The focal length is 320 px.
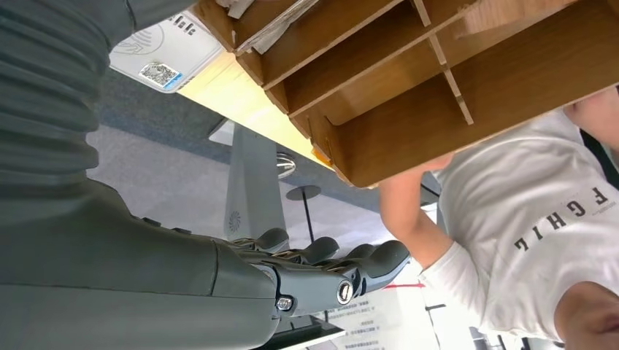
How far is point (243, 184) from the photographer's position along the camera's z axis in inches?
54.86

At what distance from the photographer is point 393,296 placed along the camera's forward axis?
16.614ft

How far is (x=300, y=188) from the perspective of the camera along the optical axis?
255.2 cm

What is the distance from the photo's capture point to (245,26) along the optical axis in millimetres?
183

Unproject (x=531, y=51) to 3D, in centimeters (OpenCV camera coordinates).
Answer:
(15.0, -8.6, 21.0)

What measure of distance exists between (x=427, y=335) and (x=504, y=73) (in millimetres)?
5802

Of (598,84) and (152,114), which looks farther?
(152,114)

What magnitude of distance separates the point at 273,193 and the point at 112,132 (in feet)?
2.74

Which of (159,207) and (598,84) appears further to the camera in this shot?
(159,207)

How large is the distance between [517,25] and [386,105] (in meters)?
0.10

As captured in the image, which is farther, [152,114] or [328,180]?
[328,180]

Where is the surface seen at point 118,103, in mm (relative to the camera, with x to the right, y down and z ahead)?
(-822, -326, 1348)

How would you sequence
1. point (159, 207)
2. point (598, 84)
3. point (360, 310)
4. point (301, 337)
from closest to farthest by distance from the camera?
point (598, 84) < point (301, 337) < point (159, 207) < point (360, 310)

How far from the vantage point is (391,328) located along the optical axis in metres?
4.95

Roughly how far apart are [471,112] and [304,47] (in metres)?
0.12

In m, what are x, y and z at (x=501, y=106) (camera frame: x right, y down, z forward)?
(0.130, -0.050, 0.211)

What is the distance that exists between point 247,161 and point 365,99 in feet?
4.08

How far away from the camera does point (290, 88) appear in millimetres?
218

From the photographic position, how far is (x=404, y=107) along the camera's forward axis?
24.7 cm

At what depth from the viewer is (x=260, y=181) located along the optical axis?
4.822ft

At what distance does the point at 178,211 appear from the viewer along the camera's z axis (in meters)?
2.52

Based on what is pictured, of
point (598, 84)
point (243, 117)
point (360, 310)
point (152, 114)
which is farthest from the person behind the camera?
point (360, 310)

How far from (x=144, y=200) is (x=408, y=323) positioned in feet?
14.34
